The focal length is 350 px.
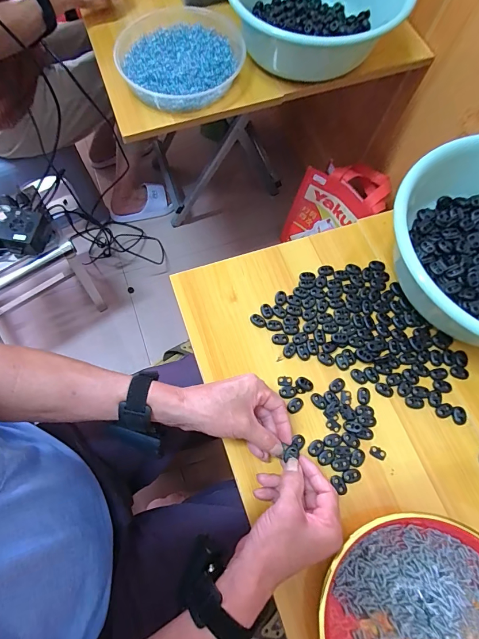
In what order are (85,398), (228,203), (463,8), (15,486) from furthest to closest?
1. (228,203)
2. (463,8)
3. (85,398)
4. (15,486)

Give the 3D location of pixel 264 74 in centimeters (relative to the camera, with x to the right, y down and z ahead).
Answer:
(3.1, -41.8, 65.3)

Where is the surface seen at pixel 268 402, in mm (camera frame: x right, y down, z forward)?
(27, 97, 393)

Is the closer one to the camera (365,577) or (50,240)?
(365,577)

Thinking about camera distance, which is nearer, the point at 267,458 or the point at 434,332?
the point at 267,458

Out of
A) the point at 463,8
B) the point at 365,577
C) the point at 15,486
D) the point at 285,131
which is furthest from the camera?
the point at 285,131

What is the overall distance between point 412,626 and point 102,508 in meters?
0.35

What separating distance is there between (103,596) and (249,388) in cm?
27.8

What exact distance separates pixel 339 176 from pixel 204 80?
14.35 inches

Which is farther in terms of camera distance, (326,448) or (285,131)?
(285,131)

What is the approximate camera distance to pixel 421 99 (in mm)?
739

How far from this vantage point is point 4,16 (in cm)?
51.1

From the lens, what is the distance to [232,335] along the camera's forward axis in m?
0.48

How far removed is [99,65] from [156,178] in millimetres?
387

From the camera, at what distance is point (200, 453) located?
84.0cm

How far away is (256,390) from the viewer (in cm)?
38.1

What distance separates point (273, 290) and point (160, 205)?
699mm

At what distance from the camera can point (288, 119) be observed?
1.05m

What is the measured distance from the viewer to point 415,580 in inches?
14.62

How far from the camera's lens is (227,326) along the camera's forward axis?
1.573 feet

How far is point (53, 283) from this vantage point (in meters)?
0.87

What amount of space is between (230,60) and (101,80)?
0.29 meters

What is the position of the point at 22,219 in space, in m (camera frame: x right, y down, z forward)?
(-0.424, -0.189, 0.625)
